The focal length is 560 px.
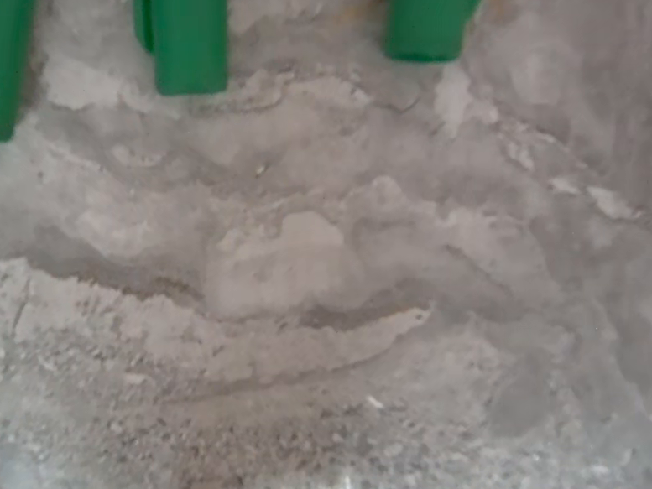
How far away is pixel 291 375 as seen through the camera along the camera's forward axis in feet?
0.325

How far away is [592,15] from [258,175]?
0.185ft

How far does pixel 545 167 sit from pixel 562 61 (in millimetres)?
16

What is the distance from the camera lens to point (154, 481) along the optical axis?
0.097m

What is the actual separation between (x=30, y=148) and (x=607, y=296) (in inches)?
3.91

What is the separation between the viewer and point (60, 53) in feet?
0.264

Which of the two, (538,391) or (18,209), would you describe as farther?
(538,391)

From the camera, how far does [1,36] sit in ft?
0.233

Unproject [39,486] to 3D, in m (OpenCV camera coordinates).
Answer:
(-0.052, 0.041, 0.093)

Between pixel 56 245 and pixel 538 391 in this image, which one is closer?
pixel 56 245

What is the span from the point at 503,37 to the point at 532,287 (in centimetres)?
3.9

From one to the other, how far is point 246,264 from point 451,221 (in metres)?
0.035

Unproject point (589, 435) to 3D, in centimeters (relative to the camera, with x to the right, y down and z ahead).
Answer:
(4.4, 3.2, 11.4)

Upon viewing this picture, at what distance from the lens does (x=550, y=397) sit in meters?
0.111

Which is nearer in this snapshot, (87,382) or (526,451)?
(87,382)

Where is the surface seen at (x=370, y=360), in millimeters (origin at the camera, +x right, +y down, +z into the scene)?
(6, 19, 102)

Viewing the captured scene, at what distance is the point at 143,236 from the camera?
8.9cm

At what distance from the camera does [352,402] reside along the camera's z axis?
103 mm

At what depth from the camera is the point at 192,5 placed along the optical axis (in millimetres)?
76

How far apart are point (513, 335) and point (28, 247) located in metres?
0.084

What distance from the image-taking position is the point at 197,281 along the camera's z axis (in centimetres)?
9.2
